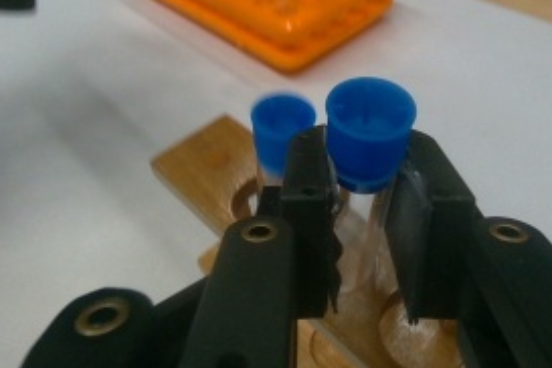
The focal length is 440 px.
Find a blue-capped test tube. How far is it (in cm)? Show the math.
Pixel: (284, 128)
Endpoints: (257, 160), (294, 95)
Apparent size = sqrt((294 - 257)^2 + (160 - 95)^2) = 75 px
True size ≈ 1.7 cm
Distance = focal length * true size / apparent size = 440 * 1.7 / 75 = 10.0 cm
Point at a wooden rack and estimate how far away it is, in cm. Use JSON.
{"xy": [199, 166], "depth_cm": 15.3}
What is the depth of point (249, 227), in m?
0.069
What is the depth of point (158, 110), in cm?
31.0
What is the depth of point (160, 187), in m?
0.261
